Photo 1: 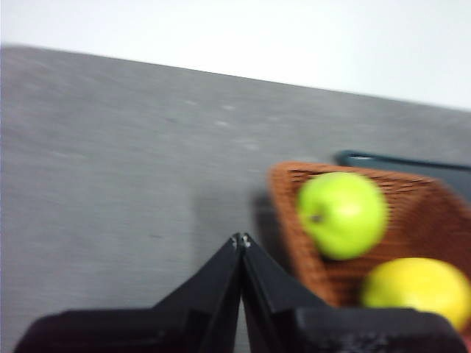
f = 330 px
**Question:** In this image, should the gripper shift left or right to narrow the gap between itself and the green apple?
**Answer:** right

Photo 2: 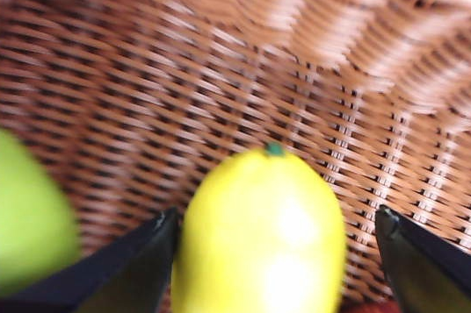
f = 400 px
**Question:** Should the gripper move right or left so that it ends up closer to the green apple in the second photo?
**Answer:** left

